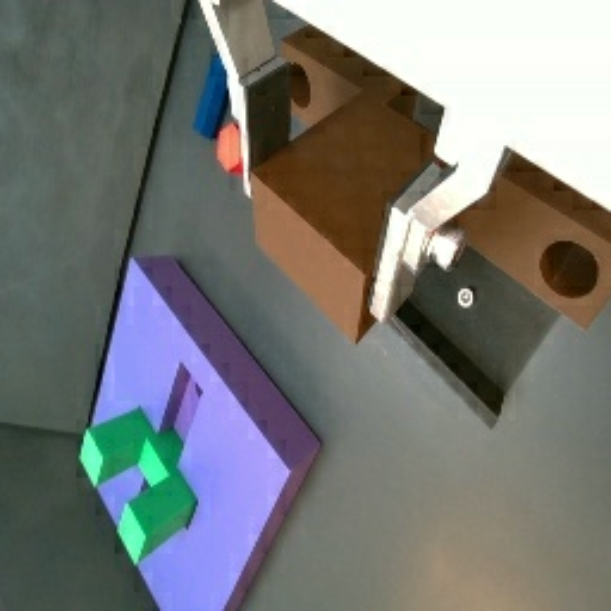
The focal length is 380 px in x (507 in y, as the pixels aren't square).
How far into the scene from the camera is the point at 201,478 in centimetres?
34.8

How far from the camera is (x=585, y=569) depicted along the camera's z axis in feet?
0.770

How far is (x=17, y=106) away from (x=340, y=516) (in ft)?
1.450

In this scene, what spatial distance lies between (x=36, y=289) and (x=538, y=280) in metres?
0.522

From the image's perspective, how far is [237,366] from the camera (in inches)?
13.61

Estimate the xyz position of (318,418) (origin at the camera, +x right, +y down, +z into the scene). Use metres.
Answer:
(0.018, 0.074, 0.335)

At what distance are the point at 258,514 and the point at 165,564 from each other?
0.150m

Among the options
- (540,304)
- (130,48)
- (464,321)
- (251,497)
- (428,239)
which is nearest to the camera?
(428,239)

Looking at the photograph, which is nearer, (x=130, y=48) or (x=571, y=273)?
(x=571, y=273)

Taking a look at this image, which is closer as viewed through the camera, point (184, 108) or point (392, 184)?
point (392, 184)

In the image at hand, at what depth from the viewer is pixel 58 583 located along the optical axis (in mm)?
450

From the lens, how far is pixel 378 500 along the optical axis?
0.309 m

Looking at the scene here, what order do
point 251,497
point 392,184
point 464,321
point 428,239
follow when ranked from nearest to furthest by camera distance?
point 428,239 → point 392,184 → point 464,321 → point 251,497

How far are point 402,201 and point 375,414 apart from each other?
0.708 ft

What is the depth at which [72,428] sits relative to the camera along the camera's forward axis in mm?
556

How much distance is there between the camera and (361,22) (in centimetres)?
7.9

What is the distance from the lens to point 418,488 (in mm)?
290

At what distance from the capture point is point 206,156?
385mm

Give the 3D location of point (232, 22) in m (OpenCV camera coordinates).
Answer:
(-0.024, -0.077, 0.134)

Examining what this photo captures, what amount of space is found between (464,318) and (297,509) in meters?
0.207

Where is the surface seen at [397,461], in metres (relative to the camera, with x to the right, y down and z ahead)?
(0.079, 0.092, 0.298)

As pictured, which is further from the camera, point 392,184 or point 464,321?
point 464,321

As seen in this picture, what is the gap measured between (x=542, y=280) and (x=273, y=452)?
0.685 ft
